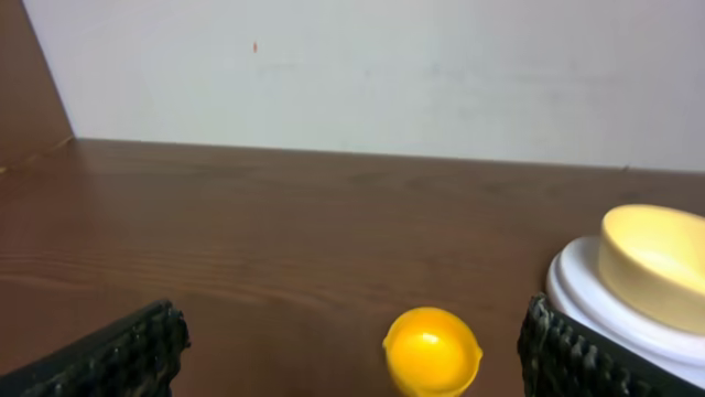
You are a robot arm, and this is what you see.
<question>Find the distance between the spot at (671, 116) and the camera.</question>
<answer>55.6 centimetres.</answer>
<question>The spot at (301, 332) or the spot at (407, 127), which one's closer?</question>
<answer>The spot at (301, 332).</answer>
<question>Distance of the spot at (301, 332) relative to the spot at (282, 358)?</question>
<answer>2.7 centimetres.</answer>
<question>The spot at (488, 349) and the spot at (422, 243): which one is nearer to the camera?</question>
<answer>The spot at (488, 349).</answer>
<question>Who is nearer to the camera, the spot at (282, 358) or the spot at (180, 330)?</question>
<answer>The spot at (180, 330).</answer>
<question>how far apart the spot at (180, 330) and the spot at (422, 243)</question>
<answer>32.9 centimetres.</answer>
